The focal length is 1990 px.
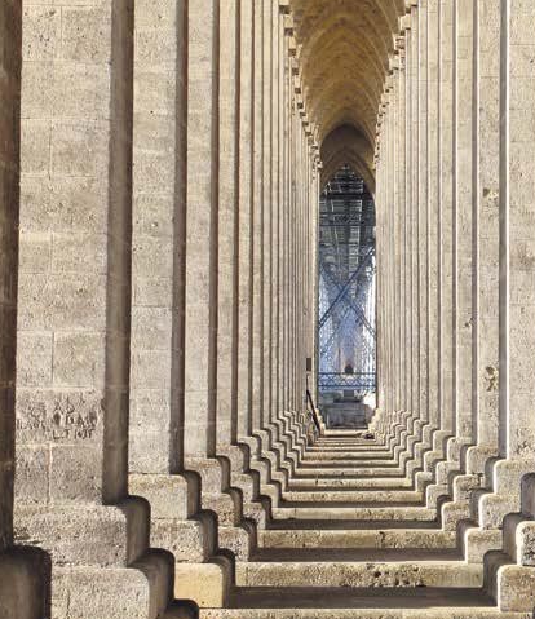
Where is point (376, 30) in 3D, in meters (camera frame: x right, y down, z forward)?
(2.37, -6.07, 43.13)

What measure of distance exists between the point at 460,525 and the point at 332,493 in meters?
8.48

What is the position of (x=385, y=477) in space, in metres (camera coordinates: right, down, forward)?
(1.65, 2.34, 27.93)

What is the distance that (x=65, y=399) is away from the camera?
941 cm

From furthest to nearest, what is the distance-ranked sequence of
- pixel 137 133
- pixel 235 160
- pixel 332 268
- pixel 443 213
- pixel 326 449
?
pixel 332 268 → pixel 326 449 → pixel 443 213 → pixel 235 160 → pixel 137 133

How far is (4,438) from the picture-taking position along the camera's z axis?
6.60m

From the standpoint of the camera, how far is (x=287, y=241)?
34373 mm

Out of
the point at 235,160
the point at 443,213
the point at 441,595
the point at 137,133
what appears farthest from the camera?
the point at 443,213

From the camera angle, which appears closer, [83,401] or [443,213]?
[83,401]

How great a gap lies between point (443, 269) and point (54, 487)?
1494 cm

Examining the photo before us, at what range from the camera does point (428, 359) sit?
27.7m

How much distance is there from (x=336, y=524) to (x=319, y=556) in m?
3.48

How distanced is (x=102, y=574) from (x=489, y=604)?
14.1 feet

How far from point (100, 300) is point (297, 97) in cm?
2931

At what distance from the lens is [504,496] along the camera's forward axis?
14706 millimetres

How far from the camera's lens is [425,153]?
28.1 meters

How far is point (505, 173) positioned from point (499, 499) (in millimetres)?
2425

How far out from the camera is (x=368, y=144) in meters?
61.8

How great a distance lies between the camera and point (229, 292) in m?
18.3

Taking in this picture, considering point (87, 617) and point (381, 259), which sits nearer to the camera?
point (87, 617)

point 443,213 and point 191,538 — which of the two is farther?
point 443,213

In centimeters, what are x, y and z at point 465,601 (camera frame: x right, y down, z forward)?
(134, 197, 1353)

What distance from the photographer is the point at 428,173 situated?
90.3 ft
